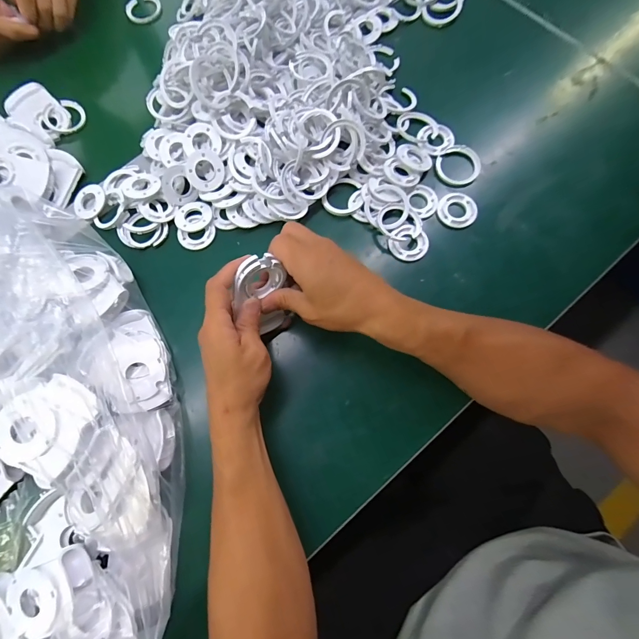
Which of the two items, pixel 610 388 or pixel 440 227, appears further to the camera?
pixel 440 227

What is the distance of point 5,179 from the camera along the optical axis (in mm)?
398

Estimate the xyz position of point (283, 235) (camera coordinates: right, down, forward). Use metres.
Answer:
(-0.035, -0.077, 0.325)

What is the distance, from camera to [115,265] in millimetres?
366

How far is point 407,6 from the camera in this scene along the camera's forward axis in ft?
1.67

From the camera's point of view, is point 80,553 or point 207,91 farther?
point 207,91

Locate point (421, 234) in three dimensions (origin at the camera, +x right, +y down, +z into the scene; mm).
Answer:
(114, -95, 404)

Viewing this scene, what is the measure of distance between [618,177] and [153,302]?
58.0 centimetres

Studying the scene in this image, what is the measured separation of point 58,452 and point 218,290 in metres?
0.20

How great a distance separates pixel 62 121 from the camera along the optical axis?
453mm

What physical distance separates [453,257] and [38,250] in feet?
1.41

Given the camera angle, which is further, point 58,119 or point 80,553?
point 58,119

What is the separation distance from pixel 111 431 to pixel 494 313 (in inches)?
16.09

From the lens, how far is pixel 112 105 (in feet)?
2.15

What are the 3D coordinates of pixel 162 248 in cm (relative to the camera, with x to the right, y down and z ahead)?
(-18.9, -8.4, 40.5)

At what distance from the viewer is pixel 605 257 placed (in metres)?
0.41

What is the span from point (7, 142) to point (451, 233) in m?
0.54

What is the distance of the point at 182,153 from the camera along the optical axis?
409 mm

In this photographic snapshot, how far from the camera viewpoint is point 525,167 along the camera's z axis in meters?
0.44

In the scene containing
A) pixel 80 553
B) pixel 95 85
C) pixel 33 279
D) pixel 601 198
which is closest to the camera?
pixel 80 553

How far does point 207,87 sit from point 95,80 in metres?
0.40

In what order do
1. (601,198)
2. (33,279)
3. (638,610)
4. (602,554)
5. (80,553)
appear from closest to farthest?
(638,610) < (80,553) < (33,279) < (602,554) < (601,198)

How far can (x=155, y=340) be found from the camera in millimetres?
356
